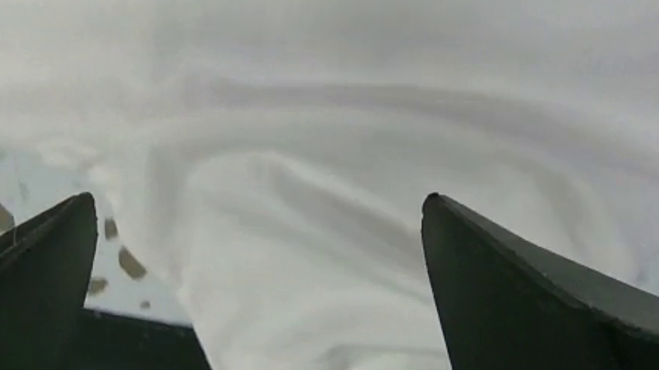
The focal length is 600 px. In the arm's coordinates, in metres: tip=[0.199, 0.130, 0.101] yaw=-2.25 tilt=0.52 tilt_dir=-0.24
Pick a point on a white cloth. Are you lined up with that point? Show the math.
White cloth: pixel (516, 49)
Spot straight below the gripper: (315, 86)
Offset right in the picture: about 0.070 m
Offset up in the picture: about 0.020 m
Picture right, in the arm's axes = (cos(yaw), sin(yaw)) = (cos(-2.25), sin(-2.25)) = (-0.628, -0.778)
Picture up, in the arm's axes = (-sin(yaw), cos(yaw)) = (0.778, -0.628)
Move = offset right * picture right + offset up * picture up = 0.070 * (-0.628, -0.778) + 0.020 * (0.778, -0.628) = (-0.028, -0.067) m
New position = tip + move = (0.199, 0.130) + (-0.028, -0.067) = (0.171, 0.063) m
Distance to move = sqrt((-0.028)^2 + (-0.067)^2) = 0.073 m
Lined up (within 0.02 m)? 0.073 >= 0.02, so no
